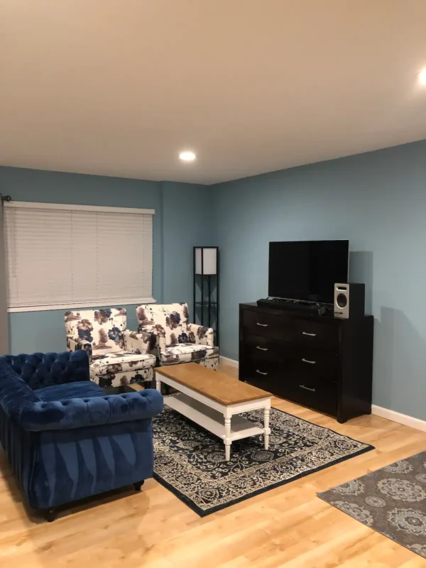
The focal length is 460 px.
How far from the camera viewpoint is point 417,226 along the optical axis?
3943mm

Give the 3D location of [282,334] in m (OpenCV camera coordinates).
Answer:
(0.72, 0.52, 4.71)

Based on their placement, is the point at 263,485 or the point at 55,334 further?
the point at 55,334

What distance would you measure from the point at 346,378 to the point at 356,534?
1.72m

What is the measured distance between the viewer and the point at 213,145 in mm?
4109

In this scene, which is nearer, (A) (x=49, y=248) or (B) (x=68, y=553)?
(B) (x=68, y=553)

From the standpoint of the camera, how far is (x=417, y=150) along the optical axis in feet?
12.8

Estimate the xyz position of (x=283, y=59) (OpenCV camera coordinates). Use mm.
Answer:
(358, -1138, 2314)

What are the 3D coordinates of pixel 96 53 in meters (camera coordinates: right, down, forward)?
(-0.58, -1.14, 2.25)

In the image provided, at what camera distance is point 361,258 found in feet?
14.5

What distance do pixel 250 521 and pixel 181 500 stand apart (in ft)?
1.53

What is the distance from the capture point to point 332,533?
99.4 inches

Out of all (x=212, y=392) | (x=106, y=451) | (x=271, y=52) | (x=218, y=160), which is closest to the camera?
(x=271, y=52)

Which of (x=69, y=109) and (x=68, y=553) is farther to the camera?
(x=69, y=109)

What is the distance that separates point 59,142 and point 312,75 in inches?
94.8

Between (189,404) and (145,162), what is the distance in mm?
2550

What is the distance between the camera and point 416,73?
2.47 meters

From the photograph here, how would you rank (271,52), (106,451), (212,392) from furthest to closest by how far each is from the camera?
(212,392), (106,451), (271,52)

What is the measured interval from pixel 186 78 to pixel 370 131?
1735mm

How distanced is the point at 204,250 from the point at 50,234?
78.4 inches

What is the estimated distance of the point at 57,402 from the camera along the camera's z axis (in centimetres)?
260

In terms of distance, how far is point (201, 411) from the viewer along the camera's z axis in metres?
3.87

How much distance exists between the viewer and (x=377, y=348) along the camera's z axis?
14.0 feet
